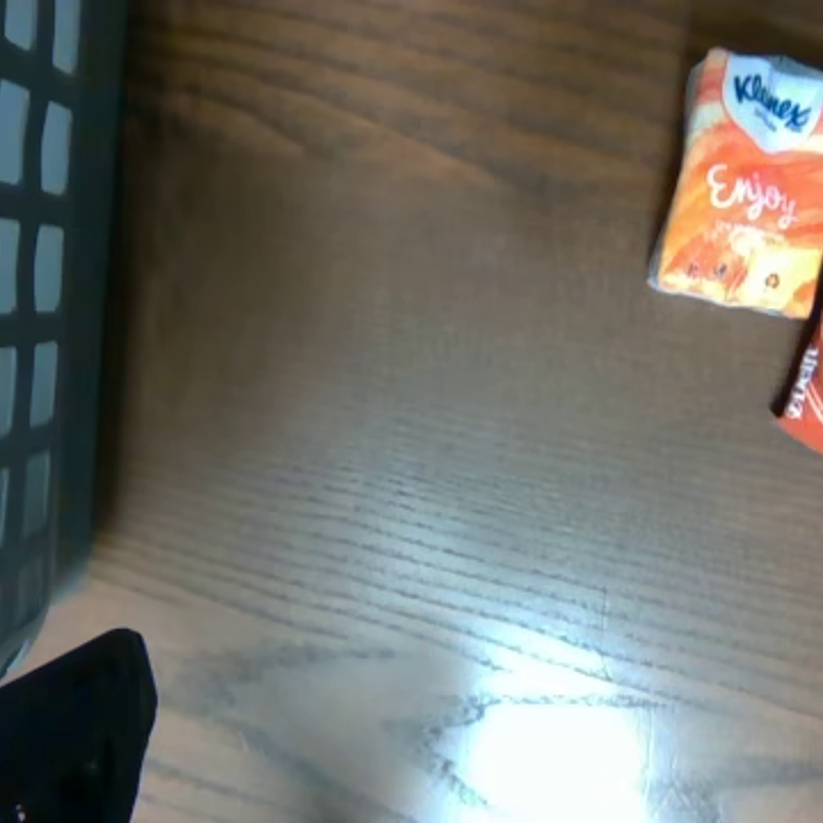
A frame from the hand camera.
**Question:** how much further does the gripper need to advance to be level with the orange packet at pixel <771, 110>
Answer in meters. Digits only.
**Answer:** 0.170

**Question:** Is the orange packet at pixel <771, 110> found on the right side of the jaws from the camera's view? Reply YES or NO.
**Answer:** YES

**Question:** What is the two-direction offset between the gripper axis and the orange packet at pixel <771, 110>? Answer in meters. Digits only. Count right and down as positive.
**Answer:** 0.082, -0.056

